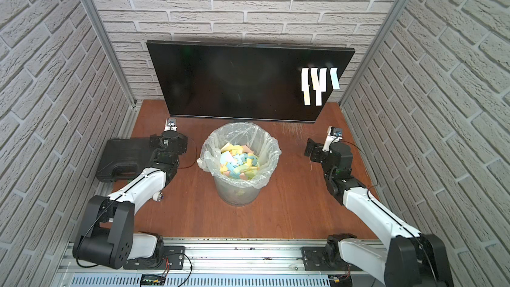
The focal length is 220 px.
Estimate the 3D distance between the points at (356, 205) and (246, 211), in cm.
41.1
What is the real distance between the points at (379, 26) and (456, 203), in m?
0.701
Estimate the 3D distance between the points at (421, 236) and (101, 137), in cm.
109.1
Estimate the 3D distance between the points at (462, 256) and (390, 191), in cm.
29.5
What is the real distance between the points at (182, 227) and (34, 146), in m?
0.539
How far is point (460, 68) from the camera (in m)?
0.630
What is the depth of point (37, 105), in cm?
63.2
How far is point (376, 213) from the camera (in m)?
0.509
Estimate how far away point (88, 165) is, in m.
0.879
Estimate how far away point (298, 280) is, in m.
0.720
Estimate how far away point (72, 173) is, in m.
0.789
